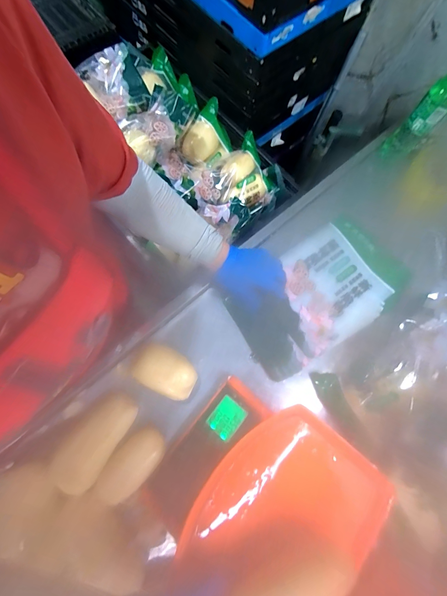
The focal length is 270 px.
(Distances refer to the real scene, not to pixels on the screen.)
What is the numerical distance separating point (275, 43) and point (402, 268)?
1.665ft

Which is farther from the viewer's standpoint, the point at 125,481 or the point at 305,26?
the point at 305,26

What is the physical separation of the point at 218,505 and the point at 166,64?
0.939 m

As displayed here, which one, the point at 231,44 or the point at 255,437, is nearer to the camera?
the point at 255,437

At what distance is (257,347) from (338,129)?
0.631m

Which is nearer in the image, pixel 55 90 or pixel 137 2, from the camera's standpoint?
pixel 55 90

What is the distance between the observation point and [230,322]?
0.543 metres

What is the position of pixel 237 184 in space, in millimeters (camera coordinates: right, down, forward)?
(31, -259, 618)

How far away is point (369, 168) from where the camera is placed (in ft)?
2.267

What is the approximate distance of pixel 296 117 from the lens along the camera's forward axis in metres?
0.821

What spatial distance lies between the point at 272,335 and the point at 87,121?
1.410 ft

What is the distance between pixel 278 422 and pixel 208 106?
0.697 meters

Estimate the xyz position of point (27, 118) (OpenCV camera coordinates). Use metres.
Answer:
(-0.137, -0.125, 0.189)

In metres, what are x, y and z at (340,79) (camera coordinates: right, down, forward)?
(0.341, -0.635, 0.790)

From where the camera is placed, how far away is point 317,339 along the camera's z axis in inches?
21.01

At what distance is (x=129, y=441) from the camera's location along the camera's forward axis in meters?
0.453

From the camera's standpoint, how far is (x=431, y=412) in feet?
1.394

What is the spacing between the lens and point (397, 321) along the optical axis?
0.540m

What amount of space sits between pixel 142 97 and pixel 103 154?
461 mm

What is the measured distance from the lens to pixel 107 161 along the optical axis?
0.996 ft

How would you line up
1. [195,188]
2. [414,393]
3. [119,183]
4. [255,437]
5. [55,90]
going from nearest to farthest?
[55,90], [119,183], [255,437], [414,393], [195,188]

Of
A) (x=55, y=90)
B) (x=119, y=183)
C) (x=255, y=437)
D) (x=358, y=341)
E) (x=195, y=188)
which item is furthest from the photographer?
(x=195, y=188)

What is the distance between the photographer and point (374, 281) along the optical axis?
563 millimetres
